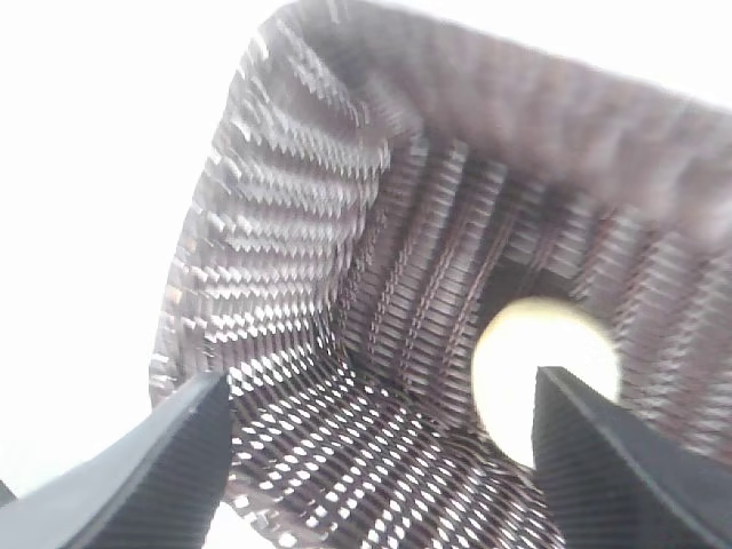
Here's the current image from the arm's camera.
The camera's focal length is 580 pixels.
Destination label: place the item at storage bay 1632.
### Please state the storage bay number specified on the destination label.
Storage bay 1632

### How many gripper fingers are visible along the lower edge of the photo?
Two gripper fingers

### Give me the range from the camera to the spot at 515,366. (Unit: centimeters) Use a full sentence.
From where the picture was taken, the spot at 515,366 is about 28.2cm away.

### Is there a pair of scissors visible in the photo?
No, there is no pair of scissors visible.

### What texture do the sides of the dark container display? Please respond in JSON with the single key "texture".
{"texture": "woven"}

### The surface at 551,423 closer than 27cm to the lens?
Yes.

